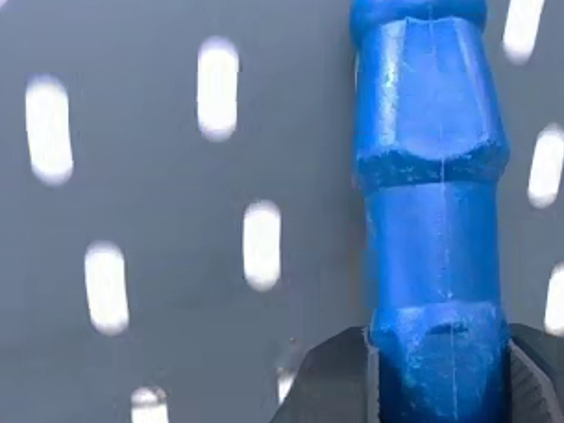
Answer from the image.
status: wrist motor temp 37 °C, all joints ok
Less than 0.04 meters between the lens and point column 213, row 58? No
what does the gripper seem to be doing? Gripping or reaching for a blue object
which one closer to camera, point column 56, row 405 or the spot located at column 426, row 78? The spot located at column 426, row 78
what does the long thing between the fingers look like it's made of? Probably molded plastic
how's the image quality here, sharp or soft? It's fairly soft and a bit blurry, with the bright slots blown out to white.
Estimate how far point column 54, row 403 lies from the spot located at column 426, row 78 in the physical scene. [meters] Approx. 0.074 meters
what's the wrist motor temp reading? The wrist motor is at 37 °C.
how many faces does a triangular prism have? A triangular prism has five faces.
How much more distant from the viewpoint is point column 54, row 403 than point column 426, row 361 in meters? Approx. 0.030 meters
